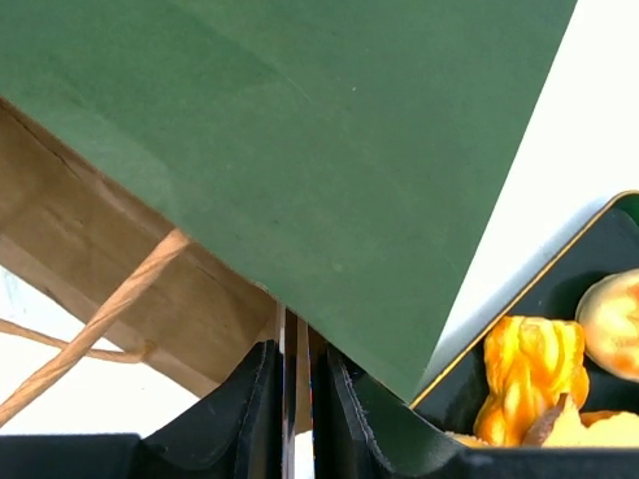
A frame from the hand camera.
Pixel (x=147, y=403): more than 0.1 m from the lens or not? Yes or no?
Yes.
